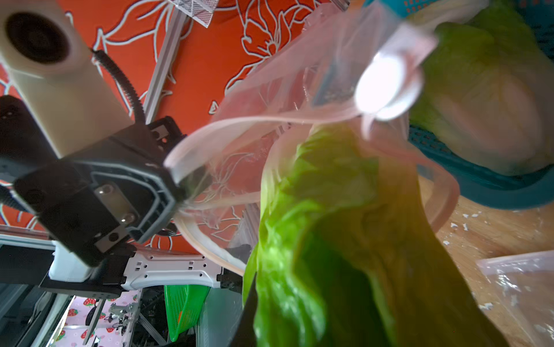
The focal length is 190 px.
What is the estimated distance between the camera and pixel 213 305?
78.0 centimetres

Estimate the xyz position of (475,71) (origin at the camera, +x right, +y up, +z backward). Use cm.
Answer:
(21.5, 9.6, -20.4)

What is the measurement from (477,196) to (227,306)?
72.5 centimetres

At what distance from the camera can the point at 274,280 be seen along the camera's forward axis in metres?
0.064

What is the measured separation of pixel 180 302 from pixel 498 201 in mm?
1104

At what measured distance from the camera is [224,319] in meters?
0.667

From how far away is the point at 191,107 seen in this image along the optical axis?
0.619 meters

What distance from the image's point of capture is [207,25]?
1.742ft

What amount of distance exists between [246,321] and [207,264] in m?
0.409

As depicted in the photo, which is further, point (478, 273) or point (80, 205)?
point (478, 273)

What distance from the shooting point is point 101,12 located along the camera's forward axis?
18.68 inches

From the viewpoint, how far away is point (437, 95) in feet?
0.759

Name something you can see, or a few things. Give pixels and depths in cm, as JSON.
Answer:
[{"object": "basket", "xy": [479, 186], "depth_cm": 22.9}]

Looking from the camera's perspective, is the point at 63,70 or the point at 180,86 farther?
the point at 180,86

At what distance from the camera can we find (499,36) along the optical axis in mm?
200

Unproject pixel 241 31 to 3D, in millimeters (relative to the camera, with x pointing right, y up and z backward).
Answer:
(-91, 394, -595)

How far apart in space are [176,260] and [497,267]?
0.494 m

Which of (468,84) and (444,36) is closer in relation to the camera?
(468,84)
